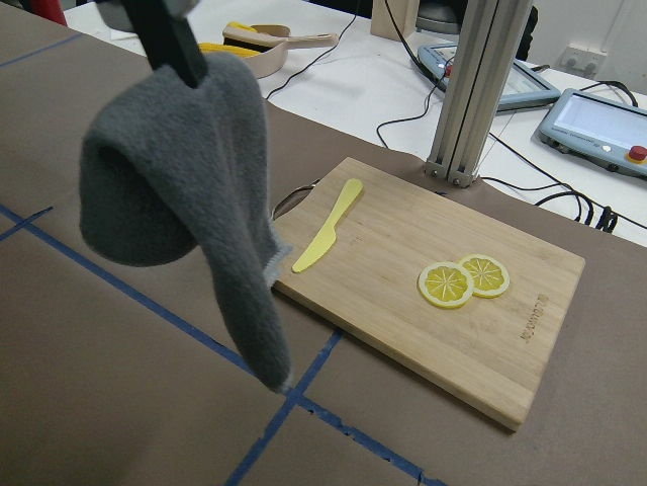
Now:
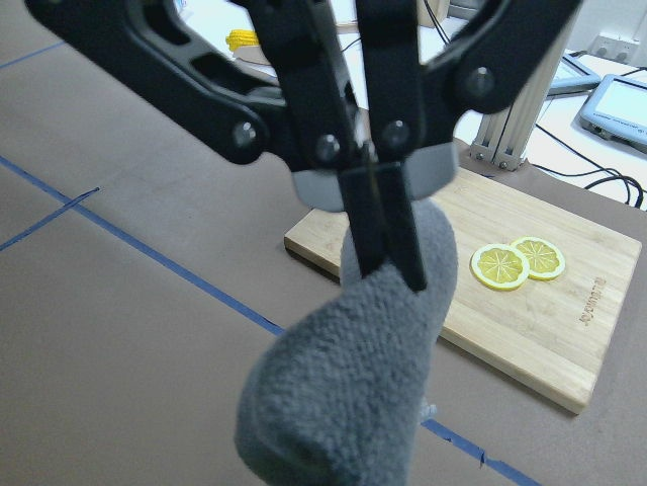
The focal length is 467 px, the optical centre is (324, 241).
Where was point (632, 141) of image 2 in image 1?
[588, 155]
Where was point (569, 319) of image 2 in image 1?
[511, 336]
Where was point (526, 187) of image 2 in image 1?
[477, 204]
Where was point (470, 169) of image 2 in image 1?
[423, 186]
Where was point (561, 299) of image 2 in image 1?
[504, 316]
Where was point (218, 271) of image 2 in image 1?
[169, 292]
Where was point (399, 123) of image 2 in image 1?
moved
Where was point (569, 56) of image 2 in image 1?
[531, 70]
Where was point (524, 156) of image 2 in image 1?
[476, 173]
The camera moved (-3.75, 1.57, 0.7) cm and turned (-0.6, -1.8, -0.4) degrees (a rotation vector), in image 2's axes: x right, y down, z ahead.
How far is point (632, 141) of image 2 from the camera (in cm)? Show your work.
In image 1: (588, 155)
Lens distortion: small
Without the rotation = (588, 155) rotated by (0.6, 1.8, 0.4) degrees = (609, 150)
Disparity in x = 609 - 632 = -23 px
Pixels from centre = 609 - 324 = 285 px
Depth = (focal length * move right - pixels from centre * move ahead) / disparity = (467 * (-3.75) - 285 * 0.7) / (-23) = (-1751.25 - 199.5) / (-23) = -1950.75 / (-23) = 84.8 cm
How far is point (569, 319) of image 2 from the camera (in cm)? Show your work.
In image 1: (511, 336)
Lens distortion: small
Without the rotation = (511, 336) rotated by (0.6, 1.8, 0.4) degrees = (527, 334)
Disparity in x = 527 - 569 = -42 px
Pixels from centre = 527 - 324 = 203 px
Depth = (focal length * move right - pixels from centre * move ahead) / disparity = (467 * (-3.75) - 203 * 0.7) / (-42) = (-1751.25 - 142.1) / (-42) = -1893.35 / (-42) = 45.1 cm
